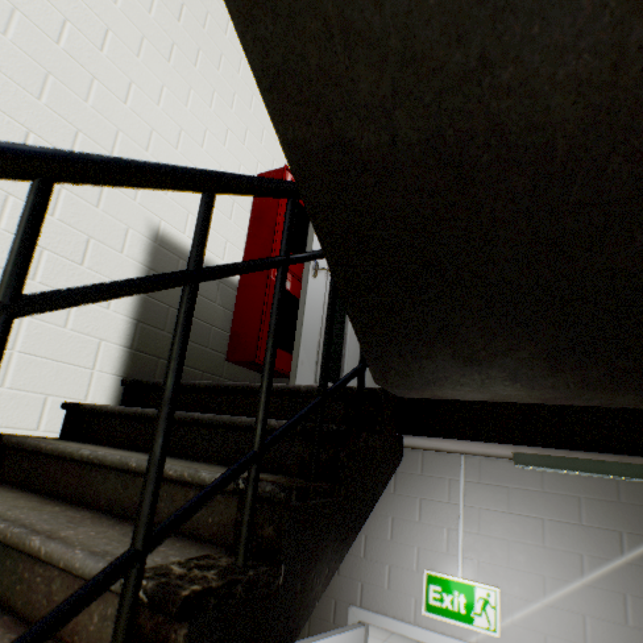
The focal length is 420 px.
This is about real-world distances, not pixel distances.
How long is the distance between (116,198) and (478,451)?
244cm

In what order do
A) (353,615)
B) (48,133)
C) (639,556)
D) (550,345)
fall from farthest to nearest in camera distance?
(353,615) > (639,556) > (48,133) > (550,345)

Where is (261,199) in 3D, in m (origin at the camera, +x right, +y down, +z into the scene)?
(-0.49, -0.97, 3.42)

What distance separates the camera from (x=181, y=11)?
2850 mm

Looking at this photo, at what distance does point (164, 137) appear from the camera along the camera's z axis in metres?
2.65

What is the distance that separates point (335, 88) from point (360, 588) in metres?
3.31

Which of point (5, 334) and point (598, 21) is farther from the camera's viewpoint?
point (598, 21)

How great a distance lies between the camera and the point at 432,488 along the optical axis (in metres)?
3.09

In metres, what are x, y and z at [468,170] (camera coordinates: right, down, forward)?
(0.31, -0.32, 0.94)

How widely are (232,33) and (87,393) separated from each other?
2.92 metres

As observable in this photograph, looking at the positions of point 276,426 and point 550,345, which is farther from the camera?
point 276,426

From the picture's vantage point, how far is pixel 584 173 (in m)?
0.88

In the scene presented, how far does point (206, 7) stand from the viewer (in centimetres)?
308

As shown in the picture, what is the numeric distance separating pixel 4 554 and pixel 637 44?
5.41ft

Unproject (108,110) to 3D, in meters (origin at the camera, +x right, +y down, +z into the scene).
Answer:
(-1.17, -1.15, 2.31)

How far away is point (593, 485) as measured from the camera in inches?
106

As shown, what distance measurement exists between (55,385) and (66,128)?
1.28 m

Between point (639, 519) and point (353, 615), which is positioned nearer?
point (639, 519)

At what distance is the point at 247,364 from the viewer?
3100 millimetres

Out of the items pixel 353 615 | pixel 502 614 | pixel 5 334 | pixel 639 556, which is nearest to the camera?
pixel 5 334

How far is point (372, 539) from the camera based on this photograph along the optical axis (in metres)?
3.16

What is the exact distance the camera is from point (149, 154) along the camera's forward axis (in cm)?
254

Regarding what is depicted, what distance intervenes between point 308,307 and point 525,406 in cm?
164
